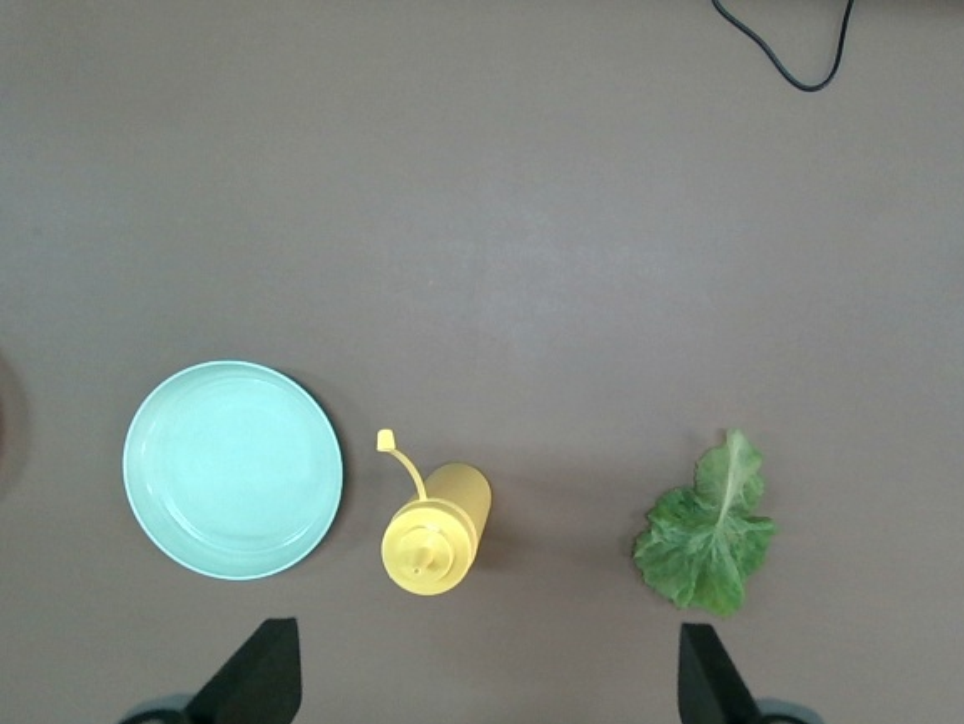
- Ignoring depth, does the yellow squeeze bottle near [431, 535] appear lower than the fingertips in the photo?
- No.
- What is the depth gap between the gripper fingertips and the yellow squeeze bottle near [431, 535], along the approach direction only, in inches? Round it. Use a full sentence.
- To be level with the yellow squeeze bottle near [431, 535], the gripper must still advance 10 inches.
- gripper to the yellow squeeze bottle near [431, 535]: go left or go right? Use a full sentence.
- Measured against the claw, the yellow squeeze bottle near [431, 535] lies left.
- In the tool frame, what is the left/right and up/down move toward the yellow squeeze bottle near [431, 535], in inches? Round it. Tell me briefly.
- You'd move 2 inches left and 2 inches down.
